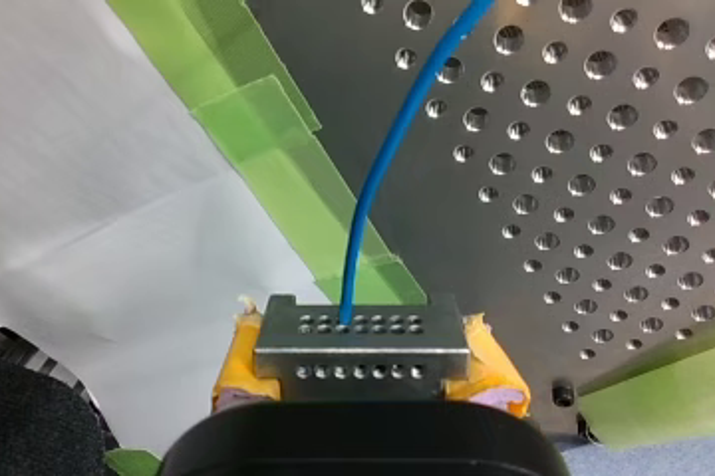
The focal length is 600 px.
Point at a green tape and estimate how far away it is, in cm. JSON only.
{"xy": [694, 399], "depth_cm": 25.5}
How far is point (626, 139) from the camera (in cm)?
19.6
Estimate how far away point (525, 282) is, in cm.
24.8
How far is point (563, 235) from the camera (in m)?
0.23
